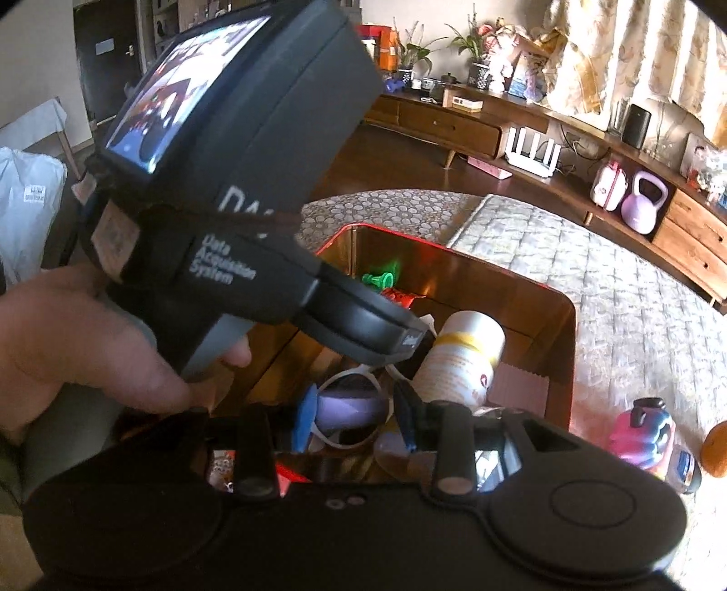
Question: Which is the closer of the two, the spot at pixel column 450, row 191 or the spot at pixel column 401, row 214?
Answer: the spot at pixel column 401, row 214

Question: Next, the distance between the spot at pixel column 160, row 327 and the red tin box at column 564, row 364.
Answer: 21.2 centimetres

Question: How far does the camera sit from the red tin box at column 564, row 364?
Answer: 18.2 centimetres

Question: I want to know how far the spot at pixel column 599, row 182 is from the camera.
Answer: 110.6 centimetres

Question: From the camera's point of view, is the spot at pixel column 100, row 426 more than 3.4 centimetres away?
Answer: yes

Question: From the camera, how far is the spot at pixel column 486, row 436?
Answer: 8.4 centimetres

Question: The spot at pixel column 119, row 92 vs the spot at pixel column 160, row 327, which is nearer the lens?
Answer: the spot at pixel column 160, row 327

